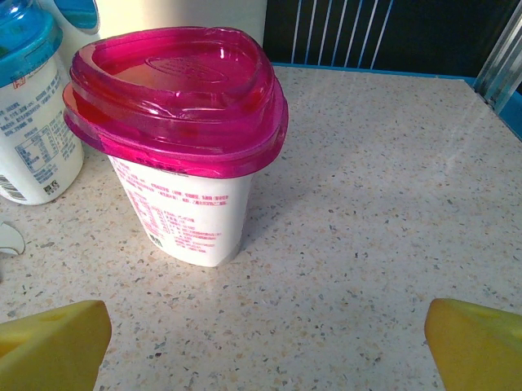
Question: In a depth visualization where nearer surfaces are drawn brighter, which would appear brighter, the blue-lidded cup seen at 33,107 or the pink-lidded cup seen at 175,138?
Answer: the pink-lidded cup

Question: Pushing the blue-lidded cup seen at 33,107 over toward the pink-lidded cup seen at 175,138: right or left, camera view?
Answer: right

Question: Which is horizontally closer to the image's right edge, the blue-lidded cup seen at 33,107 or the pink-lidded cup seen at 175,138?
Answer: the pink-lidded cup

